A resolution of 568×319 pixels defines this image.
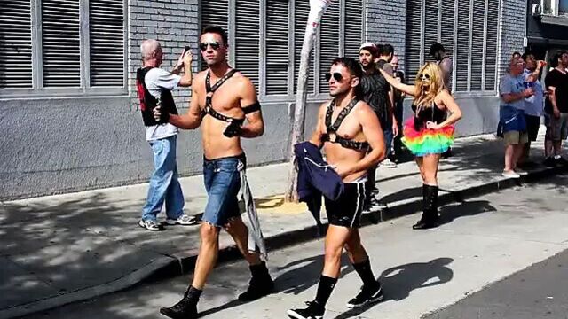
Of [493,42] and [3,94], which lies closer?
[3,94]

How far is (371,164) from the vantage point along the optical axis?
5.60m

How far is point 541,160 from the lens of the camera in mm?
14953

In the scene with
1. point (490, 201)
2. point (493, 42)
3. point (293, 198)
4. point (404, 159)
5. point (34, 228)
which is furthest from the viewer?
point (493, 42)

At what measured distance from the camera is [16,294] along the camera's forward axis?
6.11m

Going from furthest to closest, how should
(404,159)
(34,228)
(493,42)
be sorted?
(493,42), (404,159), (34,228)

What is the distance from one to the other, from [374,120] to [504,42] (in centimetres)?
1509

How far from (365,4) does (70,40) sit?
6.53 metres

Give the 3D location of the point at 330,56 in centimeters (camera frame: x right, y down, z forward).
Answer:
(83, -185, 1420)

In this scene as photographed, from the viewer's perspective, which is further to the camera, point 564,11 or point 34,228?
point 564,11

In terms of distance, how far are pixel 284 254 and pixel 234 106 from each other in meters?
2.49

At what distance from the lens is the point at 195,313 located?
579 centimetres

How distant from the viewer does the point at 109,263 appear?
6969 millimetres

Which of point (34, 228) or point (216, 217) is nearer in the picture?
point (216, 217)

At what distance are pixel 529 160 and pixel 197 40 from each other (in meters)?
6.77

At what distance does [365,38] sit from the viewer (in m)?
14.9

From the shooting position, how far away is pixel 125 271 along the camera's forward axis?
6789 mm

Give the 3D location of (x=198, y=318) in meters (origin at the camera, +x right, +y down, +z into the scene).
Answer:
(-0.63, 1.17, 5.85)

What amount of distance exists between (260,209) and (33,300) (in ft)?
12.4

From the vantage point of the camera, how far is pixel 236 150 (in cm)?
595

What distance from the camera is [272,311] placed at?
6.04 meters

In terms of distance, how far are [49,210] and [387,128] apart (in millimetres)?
4175

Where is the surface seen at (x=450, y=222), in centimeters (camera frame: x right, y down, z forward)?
(205, 78, 975)
